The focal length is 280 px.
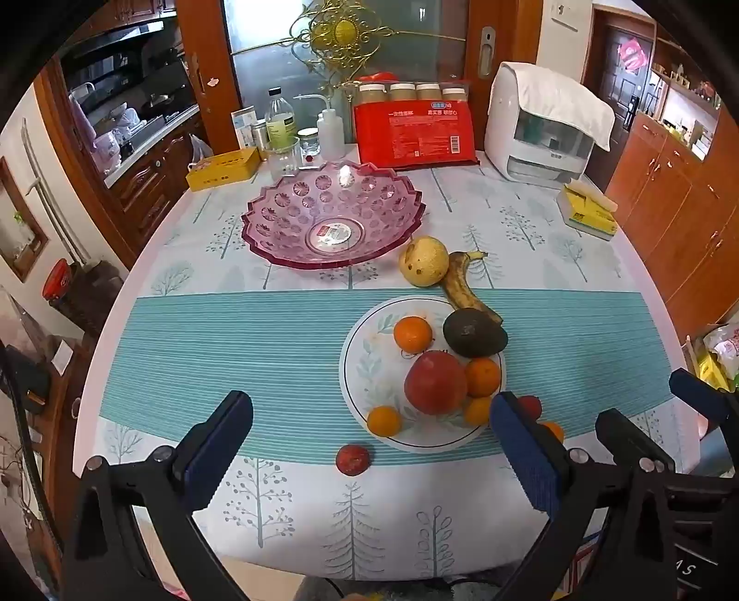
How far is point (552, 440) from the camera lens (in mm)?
70

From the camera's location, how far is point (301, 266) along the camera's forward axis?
1.075ft

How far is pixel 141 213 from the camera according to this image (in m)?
1.082

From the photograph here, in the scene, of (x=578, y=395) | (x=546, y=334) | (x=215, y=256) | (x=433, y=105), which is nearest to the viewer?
(x=578, y=395)

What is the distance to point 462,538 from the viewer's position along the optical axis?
0.216m

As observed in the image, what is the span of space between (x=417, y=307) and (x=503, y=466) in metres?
0.230

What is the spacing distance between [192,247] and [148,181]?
1.223 metres

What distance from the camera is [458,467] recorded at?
26.2cm

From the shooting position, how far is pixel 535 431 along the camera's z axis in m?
0.076

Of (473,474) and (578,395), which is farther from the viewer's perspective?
(578,395)

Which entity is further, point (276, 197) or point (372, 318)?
point (276, 197)

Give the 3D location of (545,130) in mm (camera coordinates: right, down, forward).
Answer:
(393, -405, 440)

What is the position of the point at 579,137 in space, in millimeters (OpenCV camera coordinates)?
(501, -415, 433)

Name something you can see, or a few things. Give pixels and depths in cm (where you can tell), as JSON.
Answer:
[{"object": "white appliance", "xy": [540, 134], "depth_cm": 45.1}, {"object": "red package", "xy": [415, 134], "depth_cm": 51.5}, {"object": "pink glass bowl", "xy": [259, 217]}, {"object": "yellow tin", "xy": [224, 168], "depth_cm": 56.1}]

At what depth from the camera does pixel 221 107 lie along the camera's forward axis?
55.9 centimetres

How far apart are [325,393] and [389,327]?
11.6 centimetres

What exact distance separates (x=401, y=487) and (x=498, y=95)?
0.759 metres

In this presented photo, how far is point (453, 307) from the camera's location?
37.5cm
